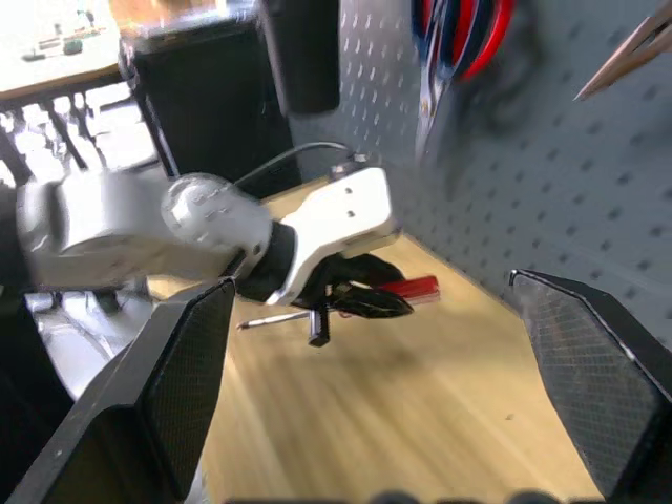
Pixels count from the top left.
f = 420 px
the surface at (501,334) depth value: 34.7 centimeters.
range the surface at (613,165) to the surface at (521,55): 8.9 centimeters.
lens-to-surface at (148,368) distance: 6.6 centimeters.
